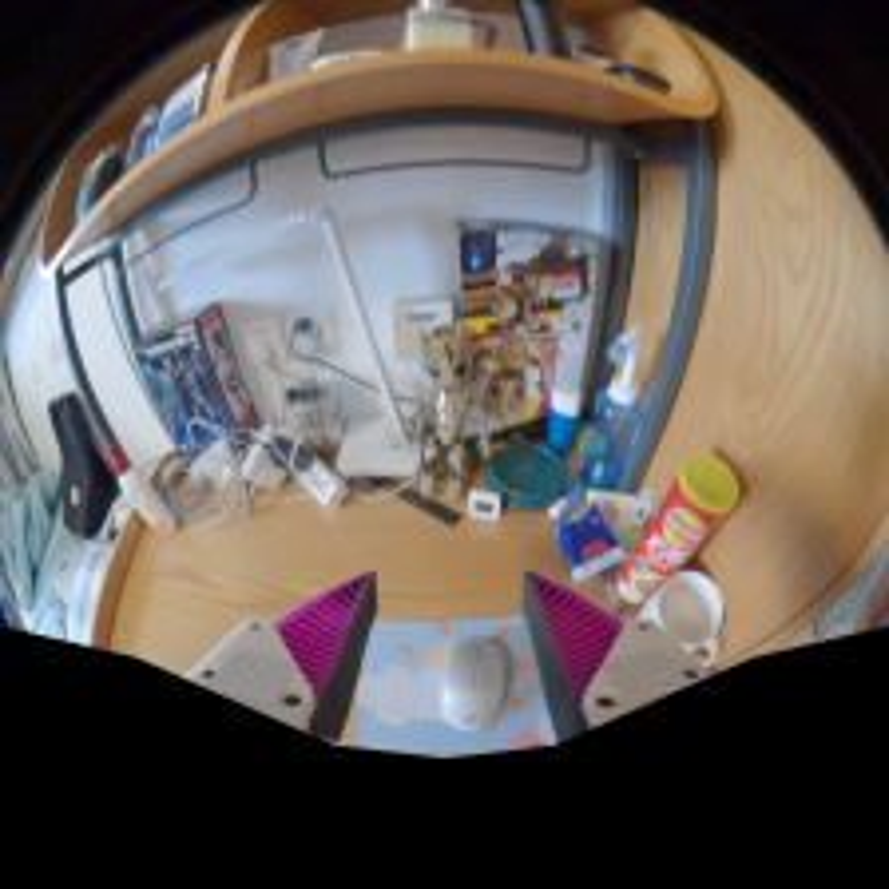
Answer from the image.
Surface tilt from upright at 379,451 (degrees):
89
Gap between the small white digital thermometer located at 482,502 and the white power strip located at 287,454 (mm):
183
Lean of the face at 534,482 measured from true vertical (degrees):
86
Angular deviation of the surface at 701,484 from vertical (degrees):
89
